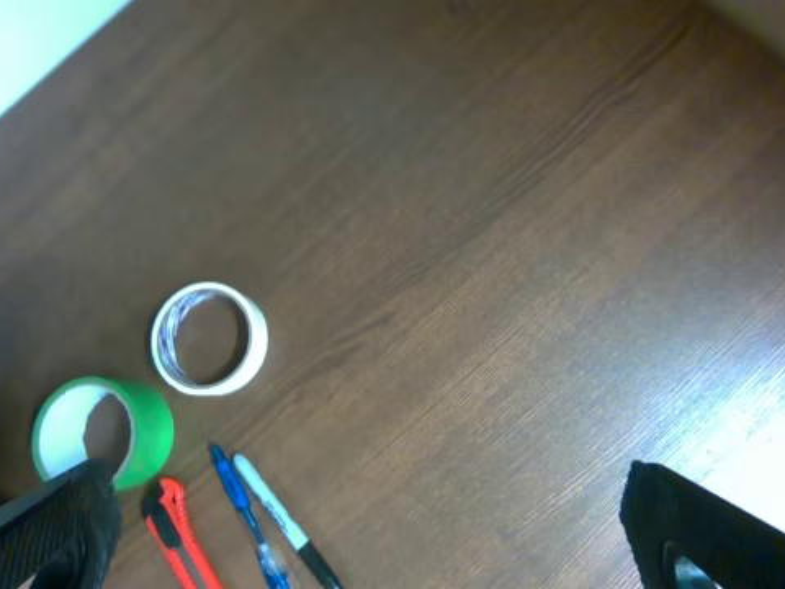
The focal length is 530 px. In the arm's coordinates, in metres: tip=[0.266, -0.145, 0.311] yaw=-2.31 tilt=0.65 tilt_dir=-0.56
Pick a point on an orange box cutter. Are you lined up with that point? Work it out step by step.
Orange box cutter: pixel (162, 506)
Going straight down, the gripper lands at: (431, 426)
Error right in the picture ≈ -0.211 m
Error up in the picture ≈ -0.065 m
Picture right, in the arm's axes = (cos(yaw), sin(yaw)) = (cos(-2.31), sin(-2.31)) = (-0.674, -0.739)
Picture up, in the arm's axes = (-sin(yaw), cos(yaw)) = (0.739, -0.674)
Move = error right · picture right + error up · picture up = -0.211 · (-0.674, -0.739) + (-0.065) · (0.739, -0.674) = (0.094, 0.200) m
New position = tip + move = (0.266, -0.145) + (0.094, 0.200) = (0.360, 0.055) m
Length of the move = √(0.094² + 0.200²) = 0.221 m
Lined up (within 0.02 m)? 0.221 ≥ 0.02, so no
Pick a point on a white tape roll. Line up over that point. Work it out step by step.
White tape roll: pixel (203, 292)
Going straight down, the gripper lands at: (431, 426)
Error right in the picture ≈ -0.187 m
Error up in the picture ≈ 0.106 m
Picture right, in the arm's axes = (cos(yaw), sin(yaw)) = (cos(-2.31), sin(-2.31)) = (-0.674, -0.739)
Picture up, in the arm's axes = (-sin(yaw), cos(yaw)) = (0.739, -0.674)
Move = error right · picture right + error up · picture up = -0.187 · (-0.674, -0.739) + 0.106 · (0.739, -0.674) = (0.204, 0.067) m
New position = tip + move = (0.266, -0.145) + (0.204, 0.067) = (0.470, -0.078) m
Length of the move = √(0.204² + 0.067²) = 0.215 m
Already lined up (within 0.02 m)? 0.215 ≥ 0.02, so no
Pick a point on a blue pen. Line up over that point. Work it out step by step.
Blue pen: pixel (233, 488)
Going straight down, the gripper lands at: (431, 426)
Error right in the picture ≈ -0.154 m
Error up in the picture ≈ -0.050 m
Picture right, in the arm's axes = (cos(yaw), sin(yaw)) = (cos(-2.31), sin(-2.31)) = (-0.674, -0.739)
Picture up, in the arm's axes = (-sin(yaw), cos(yaw)) = (0.739, -0.674)
Move = error right · picture right + error up · picture up = -0.154 · (-0.674, -0.739) + (-0.050) · (0.739, -0.674) = (0.067, 0.148) m
New position = tip + move = (0.266, -0.145) + (0.067, 0.148) = (0.333, 0.003) m
Length of the move = √(0.067² + 0.148²) = 0.162 m
Already lined up (within 0.02 m)? 0.162 ≥ 0.02, so no
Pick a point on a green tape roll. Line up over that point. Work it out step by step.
Green tape roll: pixel (58, 444)
Going straight down, the gripper lands at: (431, 426)
Error right in the picture ≈ -0.292 m
Error up in the picture ≈ -0.018 m
Picture right, in the arm's axes = (cos(yaw), sin(yaw)) = (cos(-2.31), sin(-2.31)) = (-0.674, -0.739)
Picture up, in the arm's axes = (-sin(yaw), cos(yaw)) = (0.739, -0.674)
Move = error right · picture right + error up · picture up = -0.292 · (-0.674, -0.739) + (-0.018) · (0.739, -0.674) = (0.184, 0.228) m
New position = tip + move = (0.266, -0.145) + (0.184, 0.228) = (0.450, 0.083) m
Length of the move = √(0.184² + 0.228²) = 0.293 m
Already lined up (within 0.02 m)? 0.293 ≥ 0.02, so no
